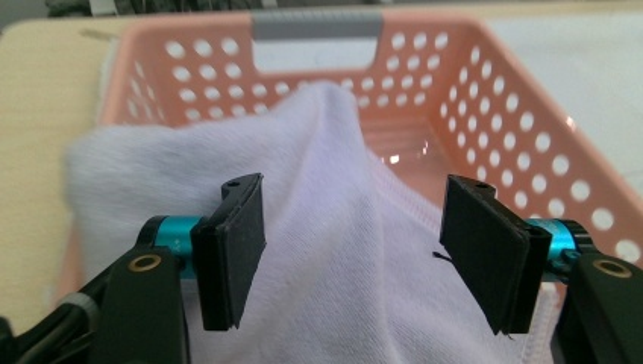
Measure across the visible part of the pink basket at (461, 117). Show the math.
Actual span ≈ 23.7 cm
Opposite edges: (129, 29), (598, 154)
Span in pixels = √((598 − 129)² + (154 − 29)²) = 485 px
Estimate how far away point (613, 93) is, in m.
0.320
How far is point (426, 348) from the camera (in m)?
0.155
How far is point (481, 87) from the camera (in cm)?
20.8
